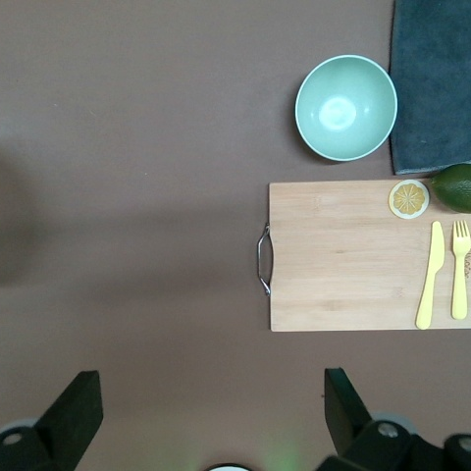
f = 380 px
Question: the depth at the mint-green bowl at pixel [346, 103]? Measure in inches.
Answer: The mint-green bowl at pixel [346, 103] sits about 21.0 inches away.

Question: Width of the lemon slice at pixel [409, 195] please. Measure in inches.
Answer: About 2.3 inches.

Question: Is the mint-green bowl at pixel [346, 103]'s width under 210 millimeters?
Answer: yes

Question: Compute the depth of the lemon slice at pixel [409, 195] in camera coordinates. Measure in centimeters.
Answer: 55.5 centimeters.

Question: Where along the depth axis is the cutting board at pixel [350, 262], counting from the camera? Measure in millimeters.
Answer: About 582 millimeters from the camera.

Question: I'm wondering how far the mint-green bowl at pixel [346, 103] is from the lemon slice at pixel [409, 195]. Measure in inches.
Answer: About 6.4 inches.

